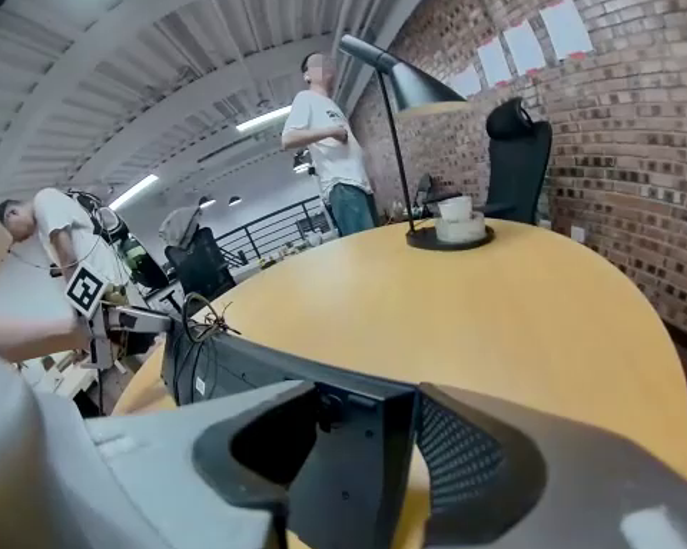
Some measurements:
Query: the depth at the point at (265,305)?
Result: around 0.503 metres
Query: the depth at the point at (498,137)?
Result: around 0.838 metres
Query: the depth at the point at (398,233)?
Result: around 0.646 metres
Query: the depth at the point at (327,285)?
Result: around 0.478 metres
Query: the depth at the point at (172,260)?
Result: around 1.794 metres
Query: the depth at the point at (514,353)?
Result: around 0.163 metres
